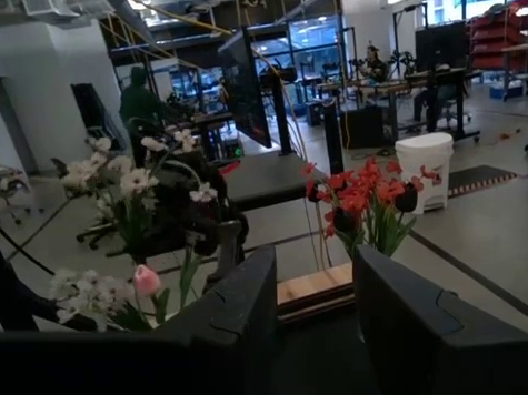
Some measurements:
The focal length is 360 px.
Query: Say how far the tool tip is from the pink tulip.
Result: 42.3 cm
